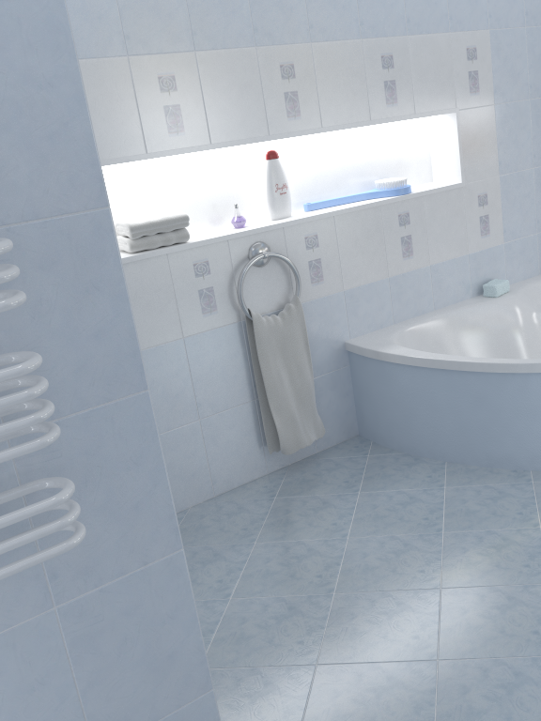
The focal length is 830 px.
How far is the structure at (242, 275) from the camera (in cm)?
328.5
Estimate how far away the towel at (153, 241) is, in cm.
307.0
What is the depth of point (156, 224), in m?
3.030
